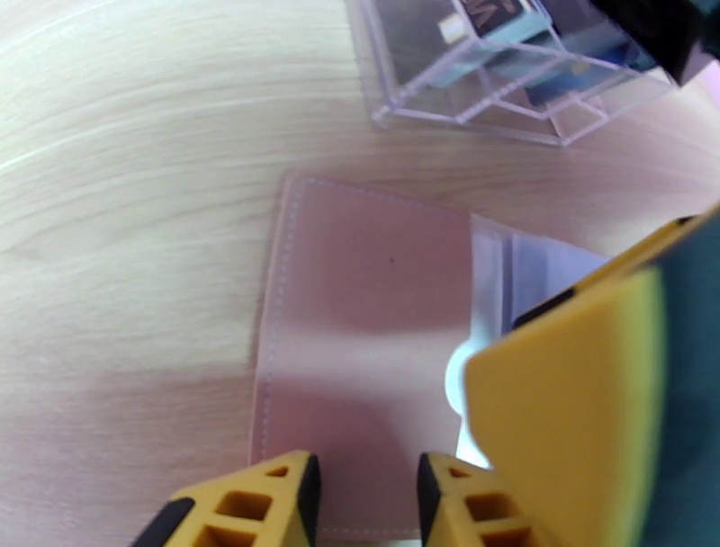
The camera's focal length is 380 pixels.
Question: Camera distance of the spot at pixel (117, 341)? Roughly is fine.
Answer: The camera sees the spot at pixel (117, 341) at a depth of 4 in.

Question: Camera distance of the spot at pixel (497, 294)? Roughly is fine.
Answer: The camera sees the spot at pixel (497, 294) at a depth of 5 in.

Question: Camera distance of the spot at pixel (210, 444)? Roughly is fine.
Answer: The camera sees the spot at pixel (210, 444) at a depth of 4 in.

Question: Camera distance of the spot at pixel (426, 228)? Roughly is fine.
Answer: The camera sees the spot at pixel (426, 228) at a depth of 5 in.

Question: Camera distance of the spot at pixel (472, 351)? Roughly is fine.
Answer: The camera sees the spot at pixel (472, 351) at a depth of 4 in.

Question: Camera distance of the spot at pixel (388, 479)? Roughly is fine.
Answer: The camera sees the spot at pixel (388, 479) at a depth of 4 in.

